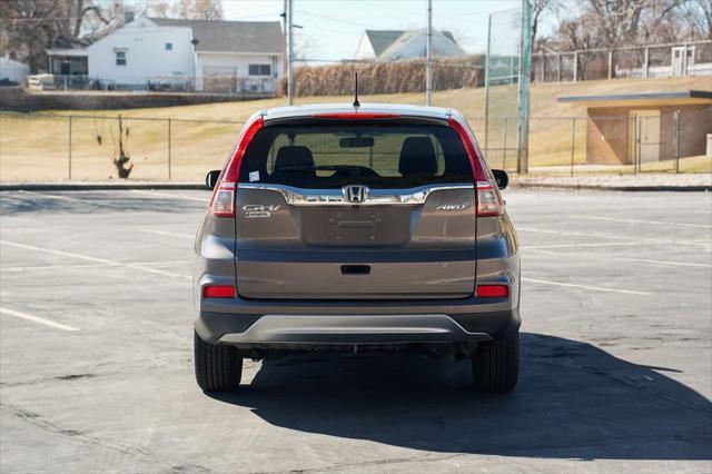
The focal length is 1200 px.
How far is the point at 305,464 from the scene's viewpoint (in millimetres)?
5996

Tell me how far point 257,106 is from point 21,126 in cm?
1446

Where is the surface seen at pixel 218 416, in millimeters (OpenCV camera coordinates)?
(-802, 1049, 6992)

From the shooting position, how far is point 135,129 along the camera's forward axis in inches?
2808

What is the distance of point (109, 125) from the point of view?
70.7 meters

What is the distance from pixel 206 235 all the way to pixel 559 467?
2413 millimetres

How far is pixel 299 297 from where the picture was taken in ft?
21.9

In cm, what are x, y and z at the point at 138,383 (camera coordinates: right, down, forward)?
(-144, 97, 793)

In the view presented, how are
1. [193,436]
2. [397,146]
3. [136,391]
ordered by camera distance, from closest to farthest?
[193,436]
[136,391]
[397,146]

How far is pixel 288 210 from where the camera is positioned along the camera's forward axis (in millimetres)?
6723

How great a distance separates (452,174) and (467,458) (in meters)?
1.68

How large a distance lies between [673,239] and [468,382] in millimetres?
10976

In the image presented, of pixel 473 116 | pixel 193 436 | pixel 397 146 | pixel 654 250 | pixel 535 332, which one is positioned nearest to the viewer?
pixel 193 436

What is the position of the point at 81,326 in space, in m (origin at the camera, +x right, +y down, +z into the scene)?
(-2.33, 0.76, 10.16)

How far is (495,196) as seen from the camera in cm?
689

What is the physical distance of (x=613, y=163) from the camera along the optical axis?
5172cm

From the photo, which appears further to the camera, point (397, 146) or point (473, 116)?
point (473, 116)

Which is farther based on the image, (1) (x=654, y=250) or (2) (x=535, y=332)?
(1) (x=654, y=250)

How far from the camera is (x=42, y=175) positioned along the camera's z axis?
136ft

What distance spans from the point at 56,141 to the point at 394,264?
204ft

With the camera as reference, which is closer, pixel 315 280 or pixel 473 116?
pixel 315 280

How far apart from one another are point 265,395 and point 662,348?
130 inches

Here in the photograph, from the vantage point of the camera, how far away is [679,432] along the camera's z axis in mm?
6668
